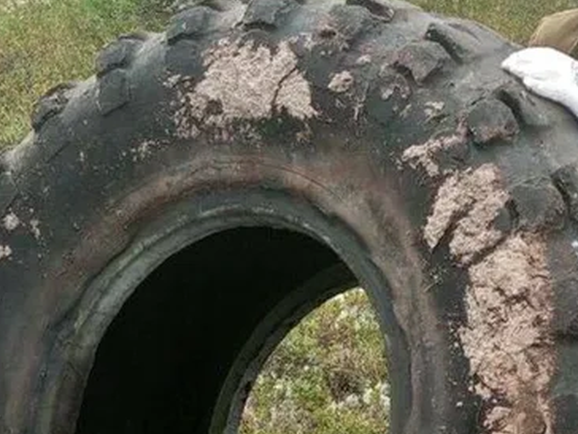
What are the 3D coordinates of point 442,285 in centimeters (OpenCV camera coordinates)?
(28, 13, 237)

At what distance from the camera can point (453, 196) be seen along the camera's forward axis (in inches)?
93.4

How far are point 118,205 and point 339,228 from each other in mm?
546

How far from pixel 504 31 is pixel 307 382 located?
495cm

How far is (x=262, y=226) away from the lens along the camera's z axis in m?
2.81

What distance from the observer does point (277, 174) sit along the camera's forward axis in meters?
2.63

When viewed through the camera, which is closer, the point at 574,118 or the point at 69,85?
the point at 574,118

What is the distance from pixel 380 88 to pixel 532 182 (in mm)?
376

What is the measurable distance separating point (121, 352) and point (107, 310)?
322mm

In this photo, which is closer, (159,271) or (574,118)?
(574,118)

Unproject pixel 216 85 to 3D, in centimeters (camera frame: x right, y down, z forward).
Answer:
(-15, -27, 272)

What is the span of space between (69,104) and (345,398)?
99.6 inches

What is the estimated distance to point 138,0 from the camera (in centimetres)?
850

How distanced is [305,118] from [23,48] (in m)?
6.87

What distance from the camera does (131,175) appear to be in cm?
283

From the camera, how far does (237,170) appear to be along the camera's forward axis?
2.69 m

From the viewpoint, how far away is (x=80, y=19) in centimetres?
948

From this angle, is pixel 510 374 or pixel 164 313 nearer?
pixel 510 374

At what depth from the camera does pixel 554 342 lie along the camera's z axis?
223 cm

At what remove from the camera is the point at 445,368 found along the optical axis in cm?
235

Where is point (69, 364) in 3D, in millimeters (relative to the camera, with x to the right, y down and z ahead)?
(-482, 328, 2950)

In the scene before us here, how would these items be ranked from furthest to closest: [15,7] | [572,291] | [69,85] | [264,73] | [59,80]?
1. [15,7]
2. [59,80]
3. [69,85]
4. [264,73]
5. [572,291]

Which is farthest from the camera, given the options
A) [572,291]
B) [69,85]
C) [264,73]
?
[69,85]
